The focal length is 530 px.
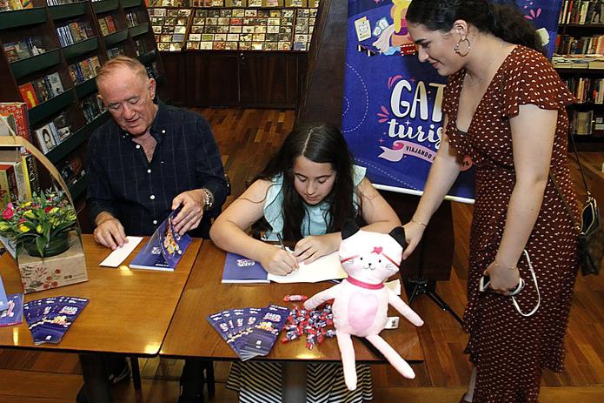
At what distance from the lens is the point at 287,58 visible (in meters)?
7.06

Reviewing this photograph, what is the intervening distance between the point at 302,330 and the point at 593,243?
927 mm

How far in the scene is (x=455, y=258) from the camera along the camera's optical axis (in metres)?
3.48

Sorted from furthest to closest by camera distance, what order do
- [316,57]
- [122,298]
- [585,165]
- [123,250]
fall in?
[585,165]
[316,57]
[123,250]
[122,298]

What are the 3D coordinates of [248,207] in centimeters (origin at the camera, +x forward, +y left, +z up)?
(179, 18, -2)

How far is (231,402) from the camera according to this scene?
2.19 m

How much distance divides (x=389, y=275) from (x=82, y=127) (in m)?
2.93

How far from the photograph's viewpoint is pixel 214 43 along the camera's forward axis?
712cm

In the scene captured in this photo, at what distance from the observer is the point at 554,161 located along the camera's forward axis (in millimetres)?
1503

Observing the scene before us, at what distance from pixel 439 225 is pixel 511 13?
156 centimetres

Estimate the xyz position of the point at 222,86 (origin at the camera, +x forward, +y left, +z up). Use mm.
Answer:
(7292, 1094, 1570)

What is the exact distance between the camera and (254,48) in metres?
7.05

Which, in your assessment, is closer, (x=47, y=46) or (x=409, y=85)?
(x=409, y=85)

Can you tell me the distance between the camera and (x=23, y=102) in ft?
8.89

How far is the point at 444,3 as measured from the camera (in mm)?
1402

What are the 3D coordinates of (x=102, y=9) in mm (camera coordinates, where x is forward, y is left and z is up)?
(4448, 1673, 1608)

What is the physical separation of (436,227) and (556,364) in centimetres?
123

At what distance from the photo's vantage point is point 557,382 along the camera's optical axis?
2.34m

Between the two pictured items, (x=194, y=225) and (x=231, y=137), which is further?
(x=231, y=137)

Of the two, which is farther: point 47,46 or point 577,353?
point 47,46

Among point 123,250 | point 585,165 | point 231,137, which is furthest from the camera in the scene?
point 231,137

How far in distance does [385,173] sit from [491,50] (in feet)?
3.21

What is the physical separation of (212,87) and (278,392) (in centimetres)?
618
